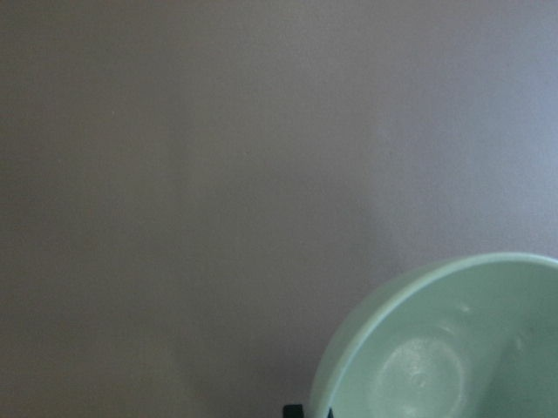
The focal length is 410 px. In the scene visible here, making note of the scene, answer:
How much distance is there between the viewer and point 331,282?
22.4cm

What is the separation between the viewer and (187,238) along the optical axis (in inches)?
7.97

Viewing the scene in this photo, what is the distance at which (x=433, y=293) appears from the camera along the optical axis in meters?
0.19

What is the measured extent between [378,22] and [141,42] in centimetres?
14.1

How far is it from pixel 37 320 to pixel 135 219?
0.06 metres

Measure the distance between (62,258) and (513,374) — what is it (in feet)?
0.72

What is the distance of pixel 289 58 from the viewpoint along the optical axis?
228mm

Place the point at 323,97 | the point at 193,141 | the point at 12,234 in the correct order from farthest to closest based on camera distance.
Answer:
the point at 323,97, the point at 193,141, the point at 12,234

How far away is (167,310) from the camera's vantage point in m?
0.20

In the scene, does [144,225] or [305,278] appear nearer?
[144,225]

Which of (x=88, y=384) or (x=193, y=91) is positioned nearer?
(x=88, y=384)

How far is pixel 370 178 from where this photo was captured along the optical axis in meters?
0.24

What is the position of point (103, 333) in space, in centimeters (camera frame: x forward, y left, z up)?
(18.7, 8.1, -5.7)

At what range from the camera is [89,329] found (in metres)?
0.18

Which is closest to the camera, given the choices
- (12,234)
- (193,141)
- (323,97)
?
(12,234)

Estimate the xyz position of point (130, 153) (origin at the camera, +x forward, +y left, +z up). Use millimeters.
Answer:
(198, 73, 28)

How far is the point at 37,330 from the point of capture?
179 millimetres

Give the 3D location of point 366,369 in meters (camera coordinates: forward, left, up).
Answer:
(0.193, -0.041, -0.075)

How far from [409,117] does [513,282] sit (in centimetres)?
11.4

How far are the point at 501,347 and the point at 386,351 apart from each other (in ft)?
0.18

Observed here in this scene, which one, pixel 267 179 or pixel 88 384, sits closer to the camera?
pixel 88 384

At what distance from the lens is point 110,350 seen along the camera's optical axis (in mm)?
187

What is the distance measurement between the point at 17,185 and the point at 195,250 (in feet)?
0.28
